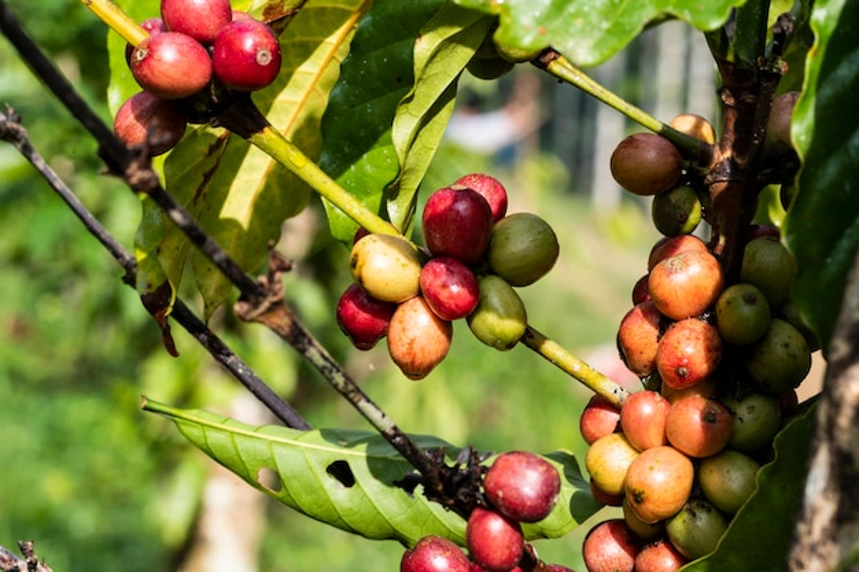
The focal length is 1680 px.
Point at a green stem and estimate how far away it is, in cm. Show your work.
Position in the image: (622, 104)
Endpoints: (539, 56), (710, 158)
Apparent size = √((710 - 539)² + (158 - 56)²) = 199 px
Real size ≈ 3.9 cm
Depth = focal length · real size / apparent size = 1680 · 3.9 / 199 = 32.9 cm
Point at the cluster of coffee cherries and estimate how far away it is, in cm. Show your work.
Position in the image: (446, 277)
Endpoints: (350, 338), (539, 217)
Apparent size = √((539 - 350)² + (338 - 217)²) = 224 px
Real size ≈ 4.3 cm
Depth = focal length · real size / apparent size = 1680 · 4.3 / 224 = 32.2 cm
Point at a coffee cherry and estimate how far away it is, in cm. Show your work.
Position in the image: (417, 338)
Endpoints: (416, 296), (420, 379)
Apparent size = √((420 - 416)² + (379 - 296)²) = 83 px
Real size ≈ 1.6 cm
Depth = focal length · real size / apparent size = 1680 · 1.6 / 83 = 32.4 cm
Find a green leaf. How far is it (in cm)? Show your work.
Position in the image: (354, 479)
Endpoints: (144, 405), (589, 516)
Apparent size = √((589 - 144)² + (516 - 405)²) = 459 px
Real size ≈ 9.7 cm
Depth = focal length · real size / apparent size = 1680 · 9.7 / 459 = 35.5 cm
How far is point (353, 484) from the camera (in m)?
0.357
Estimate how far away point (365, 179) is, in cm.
36.7
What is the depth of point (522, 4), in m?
0.294
